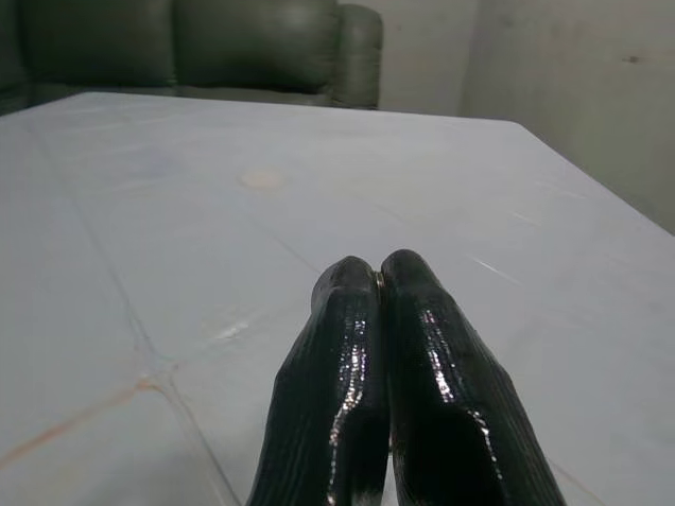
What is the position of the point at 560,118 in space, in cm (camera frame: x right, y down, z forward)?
(49.9, -30.1, 95.3)

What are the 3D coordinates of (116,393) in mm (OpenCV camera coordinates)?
(-91, 58, 177)

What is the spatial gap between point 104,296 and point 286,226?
0.134 metres

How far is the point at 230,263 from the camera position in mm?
269

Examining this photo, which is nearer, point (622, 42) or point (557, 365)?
point (557, 365)

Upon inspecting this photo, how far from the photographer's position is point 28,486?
14.2 centimetres

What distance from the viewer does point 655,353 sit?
0.223 m

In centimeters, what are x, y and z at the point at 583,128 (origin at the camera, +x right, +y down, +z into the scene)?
(50.9, -25.7, 88.3)

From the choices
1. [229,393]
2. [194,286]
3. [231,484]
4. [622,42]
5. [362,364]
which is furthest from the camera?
[622,42]

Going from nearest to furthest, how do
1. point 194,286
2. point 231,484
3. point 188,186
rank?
point 231,484, point 194,286, point 188,186

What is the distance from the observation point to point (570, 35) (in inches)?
37.03

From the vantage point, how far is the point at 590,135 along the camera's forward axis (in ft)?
2.838

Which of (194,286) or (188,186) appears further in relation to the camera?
(188,186)

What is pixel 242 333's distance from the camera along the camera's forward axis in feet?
0.699

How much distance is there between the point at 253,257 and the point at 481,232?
178mm

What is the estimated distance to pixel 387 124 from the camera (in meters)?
0.728

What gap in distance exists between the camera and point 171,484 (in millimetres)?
146

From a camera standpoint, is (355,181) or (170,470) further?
(355,181)

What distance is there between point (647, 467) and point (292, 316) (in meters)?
0.163

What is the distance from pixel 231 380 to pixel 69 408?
0.206 feet

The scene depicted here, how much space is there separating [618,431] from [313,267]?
174mm

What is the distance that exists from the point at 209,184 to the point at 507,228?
26.2 cm

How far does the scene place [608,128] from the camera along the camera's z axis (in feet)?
2.715
